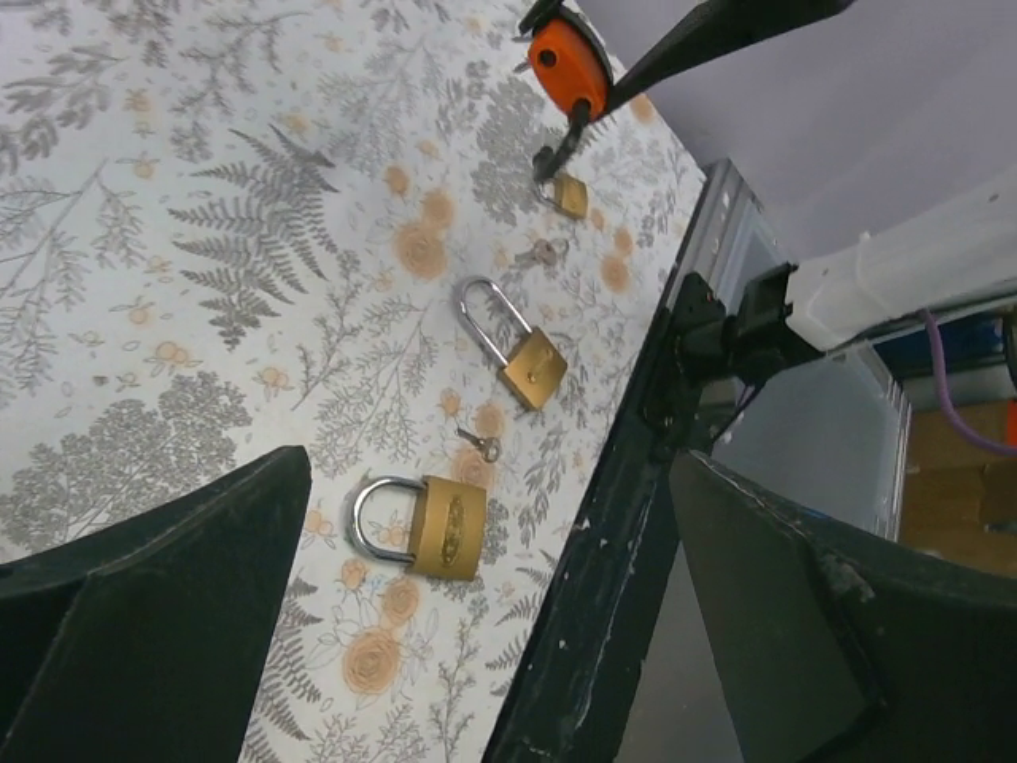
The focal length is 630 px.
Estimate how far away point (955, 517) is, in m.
1.909
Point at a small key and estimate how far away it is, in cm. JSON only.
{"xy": [488, 445], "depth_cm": 48.1}
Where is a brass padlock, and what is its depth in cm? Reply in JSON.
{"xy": [569, 199], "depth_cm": 57.2}
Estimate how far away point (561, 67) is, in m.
0.276
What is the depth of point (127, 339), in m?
0.342
